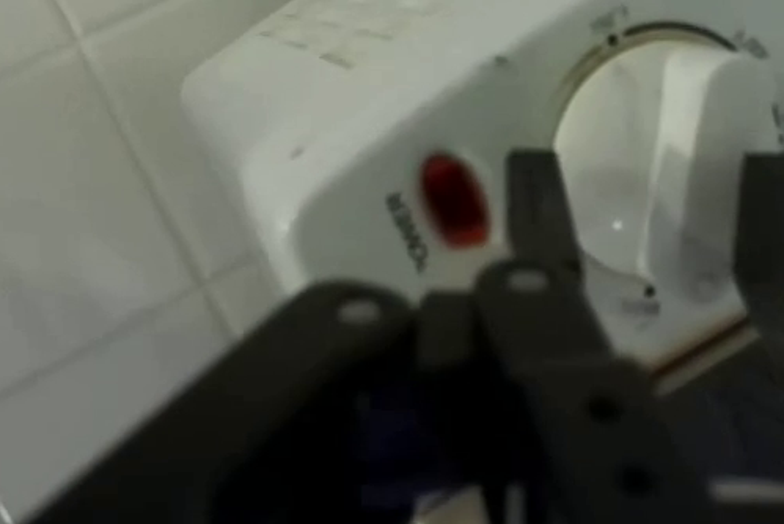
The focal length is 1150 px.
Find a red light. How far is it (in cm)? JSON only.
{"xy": [454, 202], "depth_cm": 18.0}
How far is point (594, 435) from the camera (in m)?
0.093
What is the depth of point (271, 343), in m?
0.114
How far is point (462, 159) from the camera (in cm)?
17.9
